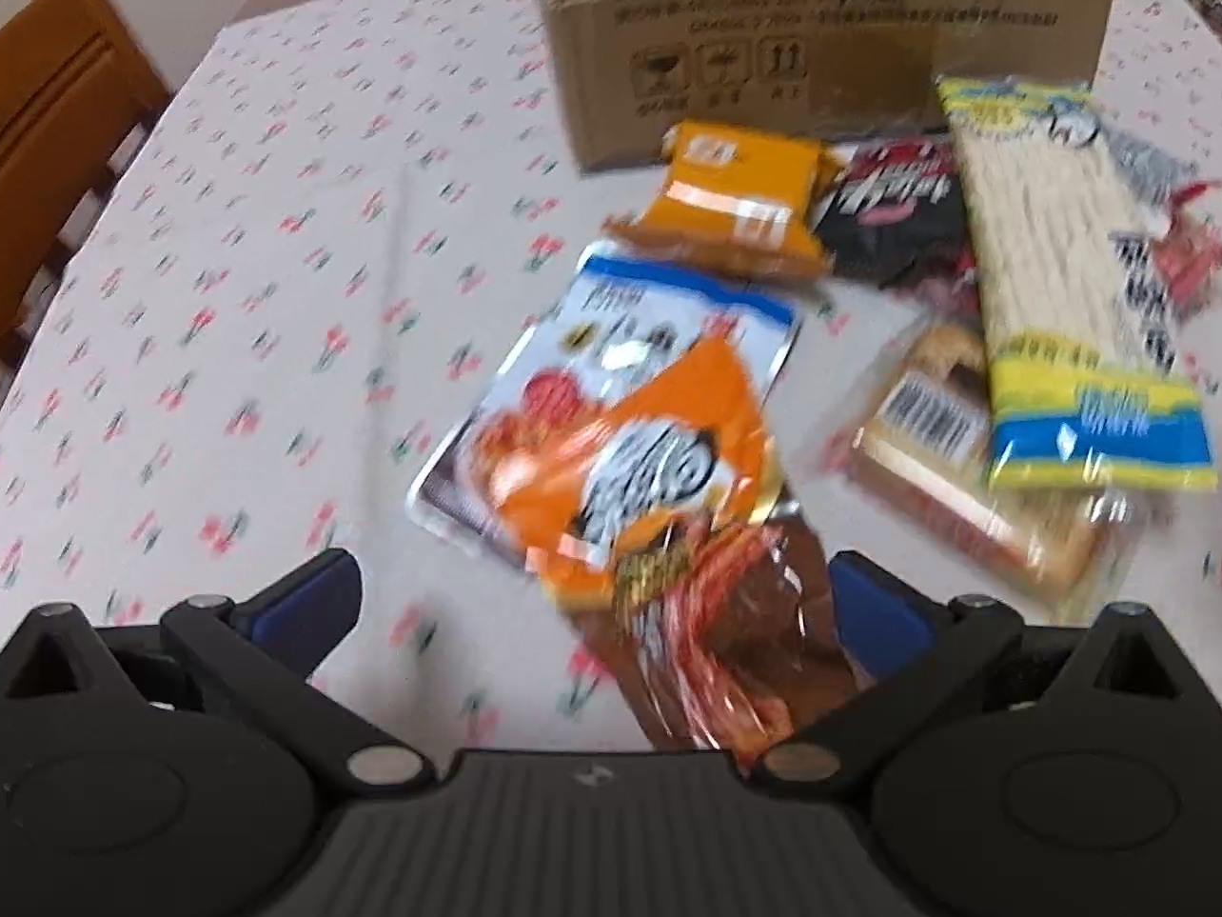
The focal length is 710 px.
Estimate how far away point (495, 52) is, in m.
0.370
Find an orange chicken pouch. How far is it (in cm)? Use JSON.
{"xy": [731, 206], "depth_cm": 21.9}
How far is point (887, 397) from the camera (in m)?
0.180
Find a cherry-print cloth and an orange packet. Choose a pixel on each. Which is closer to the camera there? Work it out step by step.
Cherry-print cloth: pixel (355, 202), depth: about 29.6 cm
Orange packet: pixel (620, 498), depth: about 18.1 cm
Comparison: 18.1 < 29.6
Closer: orange packet
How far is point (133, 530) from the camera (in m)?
0.205
